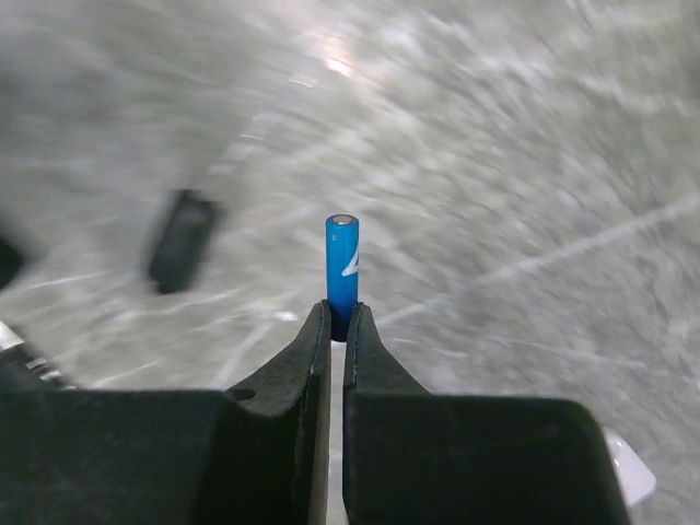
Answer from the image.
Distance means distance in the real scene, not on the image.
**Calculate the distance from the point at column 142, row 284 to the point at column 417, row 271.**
Close to 16.4 cm.

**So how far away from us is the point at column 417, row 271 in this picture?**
Somewhere near 24.8 cm.

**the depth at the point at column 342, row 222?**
Approximately 12.8 cm.

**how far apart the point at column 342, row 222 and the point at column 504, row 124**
I'd say 14.5 cm.

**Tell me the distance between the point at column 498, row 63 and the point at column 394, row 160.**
Around 7.3 cm.

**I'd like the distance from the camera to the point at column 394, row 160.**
It's roughly 23.6 cm from the lens.

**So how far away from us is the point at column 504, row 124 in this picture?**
Roughly 23.0 cm.

